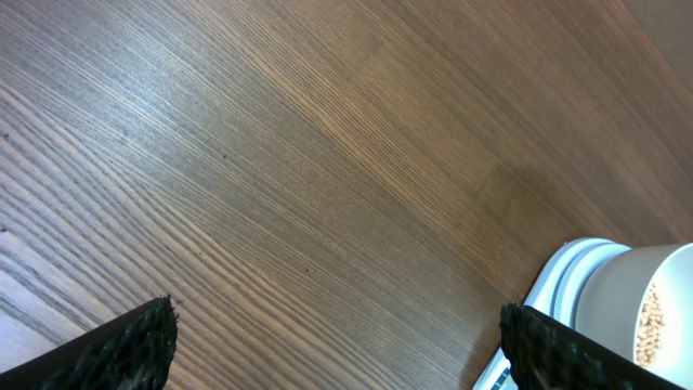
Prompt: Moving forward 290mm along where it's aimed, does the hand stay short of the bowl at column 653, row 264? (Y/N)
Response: N.

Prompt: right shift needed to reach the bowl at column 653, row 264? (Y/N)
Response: Y.

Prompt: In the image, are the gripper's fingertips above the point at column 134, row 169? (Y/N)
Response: N.

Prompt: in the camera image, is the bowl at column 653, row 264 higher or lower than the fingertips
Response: Higher.

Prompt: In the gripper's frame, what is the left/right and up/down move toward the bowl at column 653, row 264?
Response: 239mm to the right, 95mm down.

